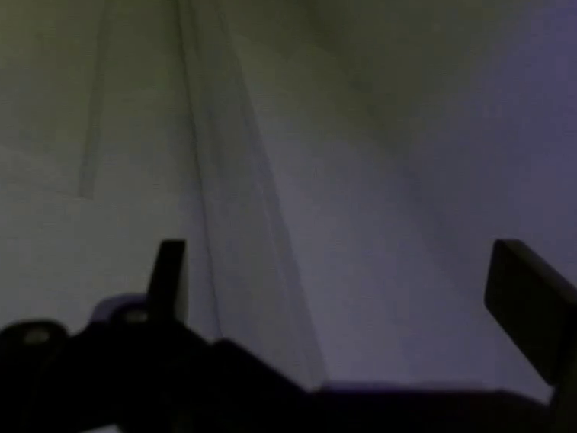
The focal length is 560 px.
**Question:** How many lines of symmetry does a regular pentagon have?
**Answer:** A regular pentagon has five lines of symmetry.

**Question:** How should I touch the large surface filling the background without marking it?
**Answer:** Touch it gently with clean, dry hands and avoid dragging anything hard across it.

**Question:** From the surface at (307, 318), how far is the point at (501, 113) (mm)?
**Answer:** 309 millimeters

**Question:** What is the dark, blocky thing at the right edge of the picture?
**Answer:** Part of the gripper, likely a finger

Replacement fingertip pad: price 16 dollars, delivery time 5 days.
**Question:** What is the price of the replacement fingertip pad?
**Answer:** The replacement fingertip pad costs 16 dollars.

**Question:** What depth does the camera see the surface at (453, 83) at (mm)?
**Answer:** 622 millimeters

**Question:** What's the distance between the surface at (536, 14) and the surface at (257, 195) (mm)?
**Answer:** 326 millimeters

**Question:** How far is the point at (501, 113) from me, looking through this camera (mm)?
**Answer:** 562 millimeters

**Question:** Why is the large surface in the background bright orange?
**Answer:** It isn't orange; it's pale grey.

